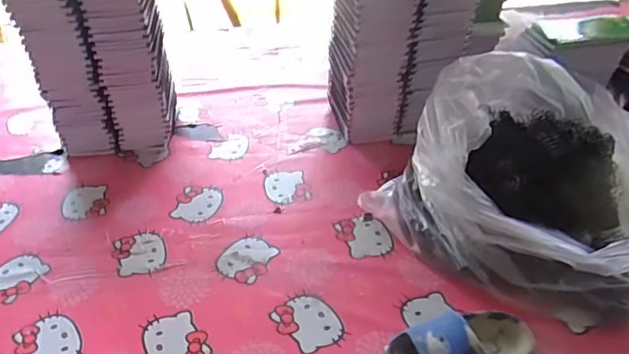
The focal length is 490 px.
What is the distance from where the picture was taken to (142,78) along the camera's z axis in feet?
2.50

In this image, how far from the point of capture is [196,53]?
1.12m

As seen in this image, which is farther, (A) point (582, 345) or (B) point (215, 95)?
(B) point (215, 95)

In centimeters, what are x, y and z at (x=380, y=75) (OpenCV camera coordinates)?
(10.1, -16.2, 83.5)

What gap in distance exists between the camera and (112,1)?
0.69 meters

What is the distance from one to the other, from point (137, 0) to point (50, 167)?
324 mm

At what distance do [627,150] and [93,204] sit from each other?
76.8cm

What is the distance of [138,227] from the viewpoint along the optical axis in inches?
27.62

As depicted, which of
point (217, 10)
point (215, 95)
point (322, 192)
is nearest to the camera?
point (322, 192)

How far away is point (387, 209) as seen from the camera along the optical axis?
0.72 m

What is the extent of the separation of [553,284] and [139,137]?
2.143 ft

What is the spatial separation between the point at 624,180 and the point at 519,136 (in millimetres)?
166

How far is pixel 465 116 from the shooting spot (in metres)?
0.69

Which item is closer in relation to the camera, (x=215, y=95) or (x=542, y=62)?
(x=542, y=62)

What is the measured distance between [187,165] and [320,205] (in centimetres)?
24.2

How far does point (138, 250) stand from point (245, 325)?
201 millimetres

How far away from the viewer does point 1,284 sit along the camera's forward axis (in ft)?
1.99

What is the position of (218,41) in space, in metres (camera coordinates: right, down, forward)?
(-0.234, -0.321, 1.181)

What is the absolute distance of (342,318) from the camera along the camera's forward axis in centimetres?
59.9

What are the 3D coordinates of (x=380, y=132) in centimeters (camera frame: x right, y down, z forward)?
(10.8, -7.3, 87.8)

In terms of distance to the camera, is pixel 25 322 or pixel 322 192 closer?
pixel 25 322

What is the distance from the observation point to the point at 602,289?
0.61m

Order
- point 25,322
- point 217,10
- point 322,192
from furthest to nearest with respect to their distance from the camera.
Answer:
point 217,10, point 322,192, point 25,322
